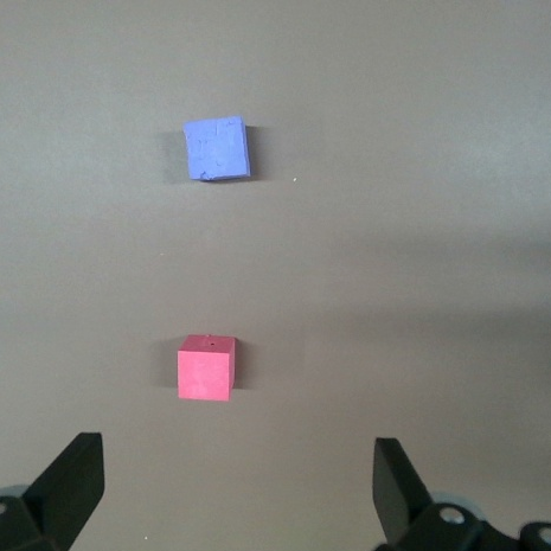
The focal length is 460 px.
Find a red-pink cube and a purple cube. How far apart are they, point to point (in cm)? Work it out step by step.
Red-pink cube: at (205, 356), depth ≈ 52.5 cm
Purple cube: at (218, 148), depth ≈ 47.8 cm
Difference in the image plane ≈ 22.4 cm
Depth difference = 52.5 - 47.8 = 4.7 cm
Distance = √(difference in the image plane² + depth difference²) = √(22.4² + 4.7²) = 22.9 cm
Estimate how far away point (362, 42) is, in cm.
50.5
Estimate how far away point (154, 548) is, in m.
0.65
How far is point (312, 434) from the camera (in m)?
0.60
